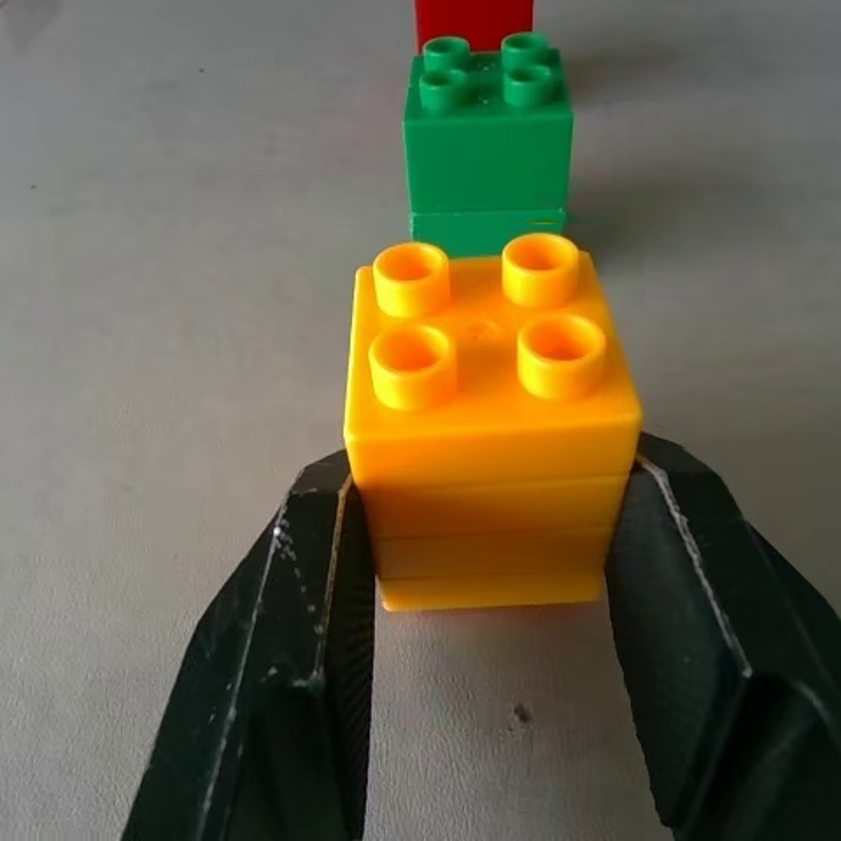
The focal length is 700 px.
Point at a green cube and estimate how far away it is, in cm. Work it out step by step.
Location: (487, 114)
Edges: (403, 127), (571, 119)
Apparent size = √((571 − 403)² + (127 − 119)²) = 168 px
Physical size ≈ 3.1 cm
Depth = focal length × physical size / apparent size = 700 × 3.1 / 168 = 12.9 cm
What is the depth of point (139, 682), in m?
0.10
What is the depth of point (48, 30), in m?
0.27
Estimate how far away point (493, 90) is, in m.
0.14
